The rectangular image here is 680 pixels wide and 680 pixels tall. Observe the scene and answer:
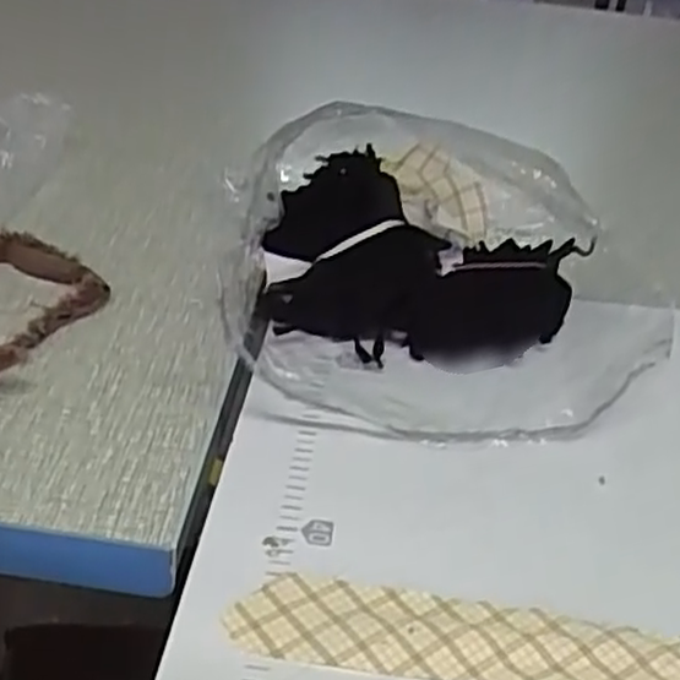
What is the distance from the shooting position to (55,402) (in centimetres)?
33.9

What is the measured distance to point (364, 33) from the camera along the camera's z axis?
941 millimetres

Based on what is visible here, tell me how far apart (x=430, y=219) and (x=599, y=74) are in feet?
2.789

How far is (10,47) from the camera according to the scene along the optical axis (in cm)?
101.0

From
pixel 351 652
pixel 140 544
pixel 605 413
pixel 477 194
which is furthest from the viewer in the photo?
pixel 477 194

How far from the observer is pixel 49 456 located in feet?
1.032

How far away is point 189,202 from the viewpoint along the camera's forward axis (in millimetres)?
480

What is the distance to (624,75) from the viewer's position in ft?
3.826

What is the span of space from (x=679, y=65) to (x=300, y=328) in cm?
100.5

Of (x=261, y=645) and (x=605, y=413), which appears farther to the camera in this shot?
(x=605, y=413)

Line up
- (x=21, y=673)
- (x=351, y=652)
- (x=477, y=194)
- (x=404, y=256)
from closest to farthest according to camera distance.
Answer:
1. (x=351, y=652)
2. (x=404, y=256)
3. (x=477, y=194)
4. (x=21, y=673)

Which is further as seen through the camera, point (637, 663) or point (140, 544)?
point (140, 544)

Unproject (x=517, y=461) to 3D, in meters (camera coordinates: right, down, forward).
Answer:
(0.064, 0.044, 0.325)

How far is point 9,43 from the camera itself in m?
1.005

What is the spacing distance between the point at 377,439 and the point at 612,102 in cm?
99.3

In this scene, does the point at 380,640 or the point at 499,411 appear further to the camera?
the point at 499,411

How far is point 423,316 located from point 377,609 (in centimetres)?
15.1

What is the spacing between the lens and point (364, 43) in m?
0.957

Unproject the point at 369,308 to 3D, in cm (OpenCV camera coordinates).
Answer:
(1.2, -1.3, 38.0)

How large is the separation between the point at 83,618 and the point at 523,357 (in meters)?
0.475

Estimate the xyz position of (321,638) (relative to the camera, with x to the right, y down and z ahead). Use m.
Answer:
(-0.005, 0.085, 0.254)

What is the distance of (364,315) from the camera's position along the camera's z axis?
38.1 centimetres

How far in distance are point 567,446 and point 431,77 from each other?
2.517 ft
